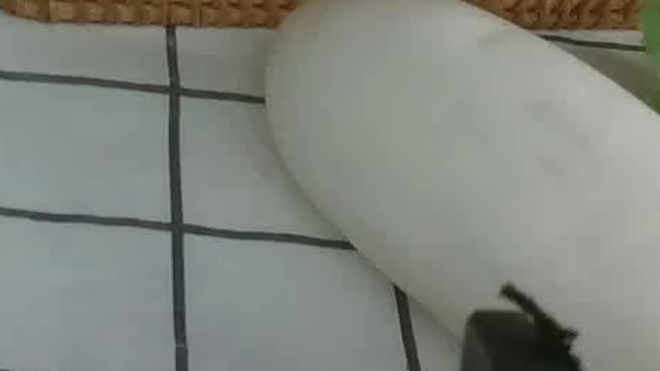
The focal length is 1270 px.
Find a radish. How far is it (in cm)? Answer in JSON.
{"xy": [496, 173], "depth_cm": 25.7}
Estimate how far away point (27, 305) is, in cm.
25.5
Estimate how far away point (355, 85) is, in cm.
28.4
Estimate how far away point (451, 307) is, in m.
0.262
